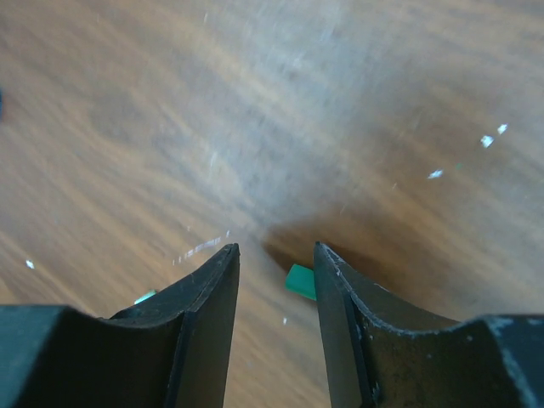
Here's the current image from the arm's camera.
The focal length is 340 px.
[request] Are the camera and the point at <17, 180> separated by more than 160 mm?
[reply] yes
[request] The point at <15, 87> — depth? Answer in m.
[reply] 0.215 m
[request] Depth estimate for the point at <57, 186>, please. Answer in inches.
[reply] 8.6 in
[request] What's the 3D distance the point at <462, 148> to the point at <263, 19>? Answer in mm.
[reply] 97 mm
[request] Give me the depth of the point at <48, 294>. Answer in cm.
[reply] 24.5 cm
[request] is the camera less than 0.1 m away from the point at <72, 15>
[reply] no
